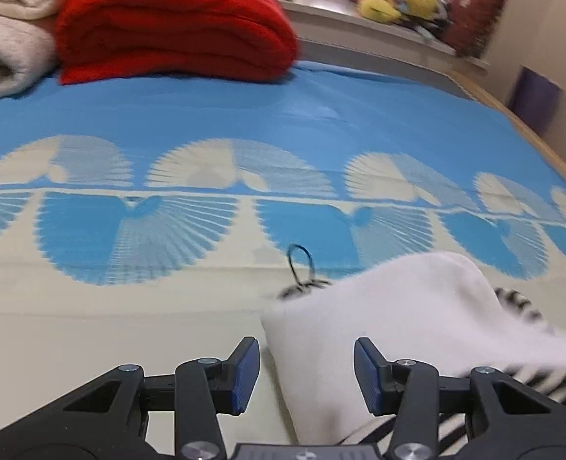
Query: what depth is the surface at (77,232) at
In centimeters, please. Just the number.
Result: 38.2
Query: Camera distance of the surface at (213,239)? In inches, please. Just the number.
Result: 16.4
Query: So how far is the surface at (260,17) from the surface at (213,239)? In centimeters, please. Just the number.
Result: 53.2
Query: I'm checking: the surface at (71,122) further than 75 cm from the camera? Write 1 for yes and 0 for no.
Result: 0
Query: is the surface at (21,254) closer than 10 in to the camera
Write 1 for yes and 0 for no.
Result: 0
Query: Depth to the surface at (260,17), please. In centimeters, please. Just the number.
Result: 67.4
